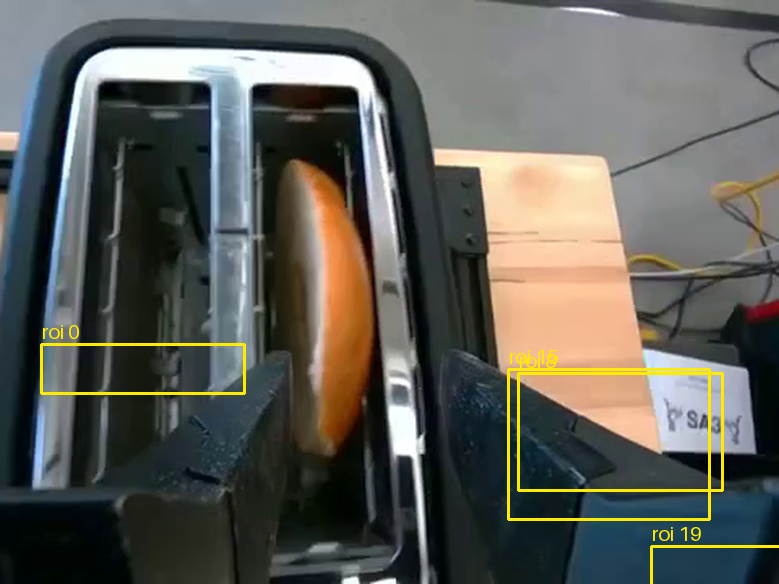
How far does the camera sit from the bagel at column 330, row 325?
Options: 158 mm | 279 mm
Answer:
158 mm
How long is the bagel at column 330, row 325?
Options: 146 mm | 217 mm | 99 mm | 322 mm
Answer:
99 mm
